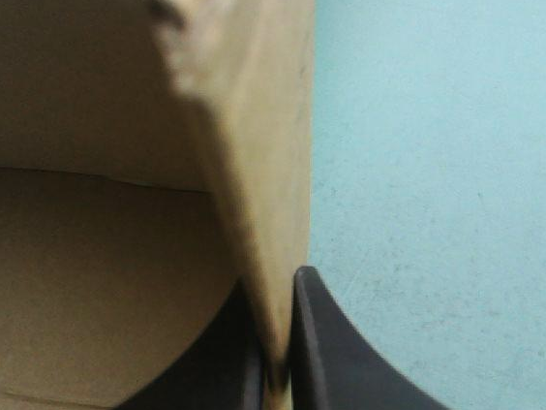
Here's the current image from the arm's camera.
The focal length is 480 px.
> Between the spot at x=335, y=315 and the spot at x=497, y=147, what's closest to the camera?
The spot at x=335, y=315.
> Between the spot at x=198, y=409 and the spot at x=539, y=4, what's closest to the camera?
The spot at x=198, y=409.
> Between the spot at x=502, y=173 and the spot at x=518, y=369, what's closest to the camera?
The spot at x=518, y=369.
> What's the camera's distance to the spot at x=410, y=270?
0.264 m.
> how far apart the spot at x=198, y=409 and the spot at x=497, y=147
0.292 m.
